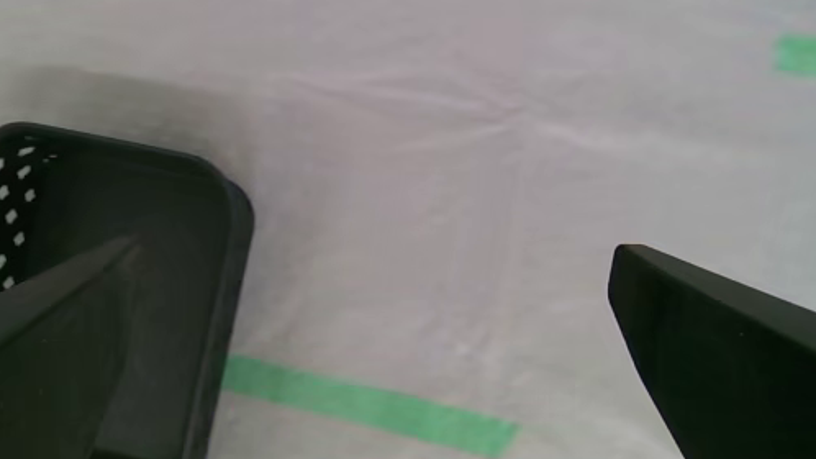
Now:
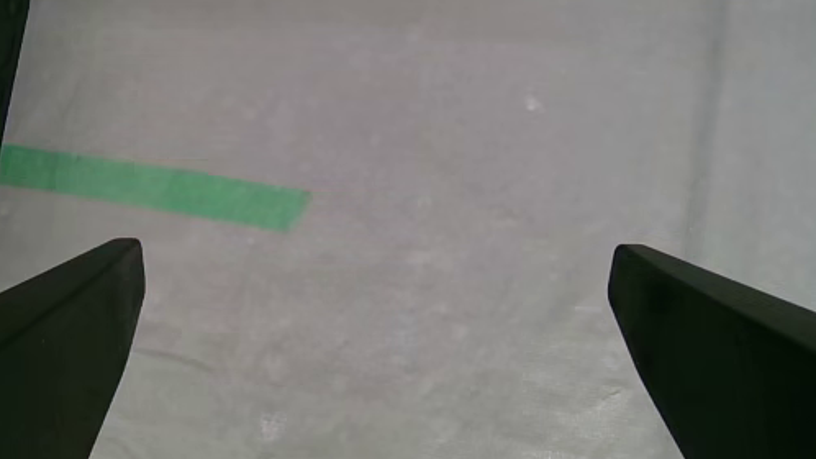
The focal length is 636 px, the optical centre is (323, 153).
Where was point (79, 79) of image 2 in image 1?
[301, 300]
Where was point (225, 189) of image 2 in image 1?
[438, 414]
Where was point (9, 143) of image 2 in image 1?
[236, 354]
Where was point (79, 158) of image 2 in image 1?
[301, 373]
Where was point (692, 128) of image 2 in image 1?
out of view
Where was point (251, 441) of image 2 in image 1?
out of view
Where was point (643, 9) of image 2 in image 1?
out of view
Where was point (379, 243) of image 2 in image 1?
out of view
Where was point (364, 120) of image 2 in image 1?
[569, 361]
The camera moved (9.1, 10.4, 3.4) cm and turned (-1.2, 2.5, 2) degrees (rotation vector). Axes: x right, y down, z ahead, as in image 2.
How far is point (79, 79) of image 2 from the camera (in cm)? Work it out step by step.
Match in image 1: (301, 300)
Lens distortion: small
With the camera's turn undone = (301, 300) rotated by (1.2, -2.5, -2) degrees = (278, 288)
Shift in y = 288 - 79 = 209 px
Pixels from centre = 288 - 153 = 135 px
Depth = (focal length * move down - pixels from centre * move ahead) / shift = (636 * 10.4 - 135 * 3.4) / 209 = (6614.4 - 459) / 209 = 6155.4 / 209 = 29.5 cm
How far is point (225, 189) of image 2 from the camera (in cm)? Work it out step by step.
Match in image 1: (438, 414)
Lens distortion: small
With the camera's turn undone = (438, 414) rotated by (1.2, -2.5, -2) degrees = (417, 393)
Shift in y = 393 - 189 = 204 px
Pixels from centre = 393 - 153 = 240 px
Depth = (focal length * move down - pixels from centre * move ahead) / shift = (636 * 10.4 - 240 * 3.4) / 204 = (6614.4 - 816) / 204 = 5798.4 / 204 = 28.4 cm
